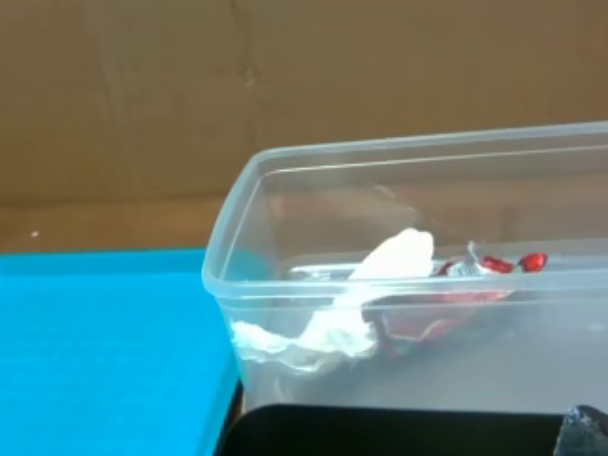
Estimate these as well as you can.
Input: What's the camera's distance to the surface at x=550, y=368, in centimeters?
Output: 29.7
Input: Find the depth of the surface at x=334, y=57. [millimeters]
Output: 577
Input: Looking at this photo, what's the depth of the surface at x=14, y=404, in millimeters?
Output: 383
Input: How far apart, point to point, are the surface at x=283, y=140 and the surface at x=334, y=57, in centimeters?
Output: 9.9
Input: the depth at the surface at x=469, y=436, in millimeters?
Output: 289
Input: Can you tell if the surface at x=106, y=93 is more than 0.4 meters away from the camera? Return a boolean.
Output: True
